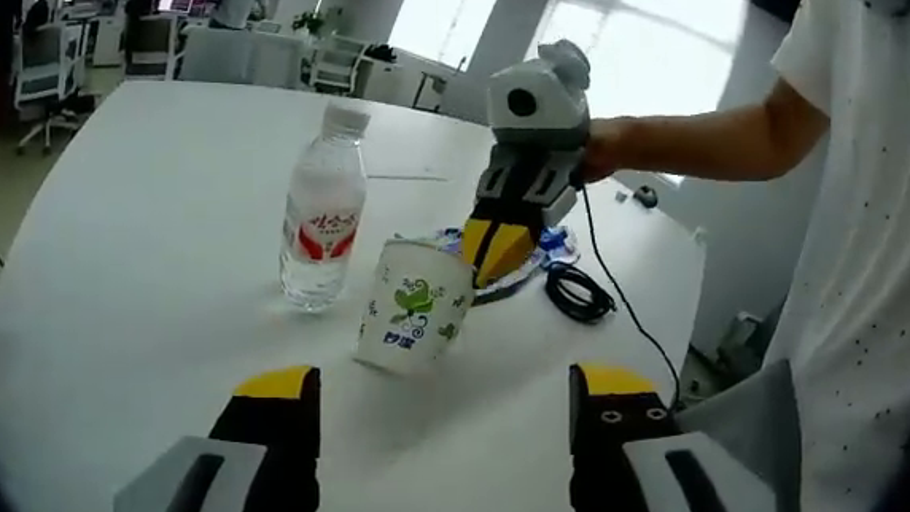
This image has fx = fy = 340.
### When painting this scene from back to front, would the white paper cup be painted after the blue-and-white packet at pixel x=556, y=244?
Yes

### If a cover slid in from the right edge of the image, would the blue-and-white packet at pixel x=556, y=244 be hidden after or before the white paper cup?
Before

### Suppose the picture is spun 180°: on which side of the blue-and-white packet at pixel x=556, y=244 does the white paper cup land, left or right?
Right

### First claim: the white paper cup is not nearer the camera than the blue-and-white packet at pixel x=556, y=244. Second claim: the blue-and-white packet at pixel x=556, y=244 is not nearer the camera than the white paper cup. Which is accurate, the second claim or the first claim?
The second claim

